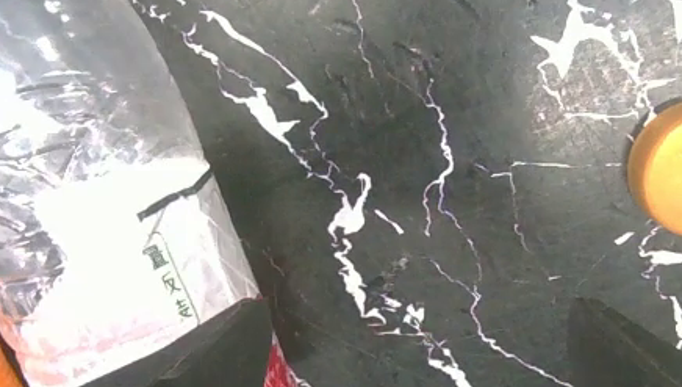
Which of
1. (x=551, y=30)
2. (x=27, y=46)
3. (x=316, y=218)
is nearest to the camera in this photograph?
(x=27, y=46)

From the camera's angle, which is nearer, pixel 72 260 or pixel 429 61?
pixel 72 260

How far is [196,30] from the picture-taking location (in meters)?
0.199

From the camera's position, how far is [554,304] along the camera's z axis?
0.215m

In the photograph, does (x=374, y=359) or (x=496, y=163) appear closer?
(x=496, y=163)

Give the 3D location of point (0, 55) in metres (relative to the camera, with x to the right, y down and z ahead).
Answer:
(-0.072, -0.029, 0.157)

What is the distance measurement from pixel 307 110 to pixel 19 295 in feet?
0.291

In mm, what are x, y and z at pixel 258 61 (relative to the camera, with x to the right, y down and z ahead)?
(-23, -37, 200)

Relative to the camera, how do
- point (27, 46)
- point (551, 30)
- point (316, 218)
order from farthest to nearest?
1. point (316, 218)
2. point (551, 30)
3. point (27, 46)

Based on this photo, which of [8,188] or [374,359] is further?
[374,359]

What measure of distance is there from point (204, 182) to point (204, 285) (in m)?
0.027

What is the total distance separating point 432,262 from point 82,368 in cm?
10.4

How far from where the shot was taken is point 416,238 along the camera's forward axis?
0.698ft

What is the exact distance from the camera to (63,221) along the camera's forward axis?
16.4cm

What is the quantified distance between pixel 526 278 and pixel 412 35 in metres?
0.084

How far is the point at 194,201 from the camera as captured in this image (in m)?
0.178

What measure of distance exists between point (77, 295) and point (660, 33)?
0.168 meters

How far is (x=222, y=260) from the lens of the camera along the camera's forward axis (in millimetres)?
180

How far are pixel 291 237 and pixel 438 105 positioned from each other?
62mm

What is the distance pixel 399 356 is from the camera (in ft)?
0.747

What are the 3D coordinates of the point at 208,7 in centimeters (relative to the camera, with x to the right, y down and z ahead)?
(-3.6, -5.1, 19.7)

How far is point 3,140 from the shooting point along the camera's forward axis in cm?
16.0

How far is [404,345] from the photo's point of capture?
0.226m
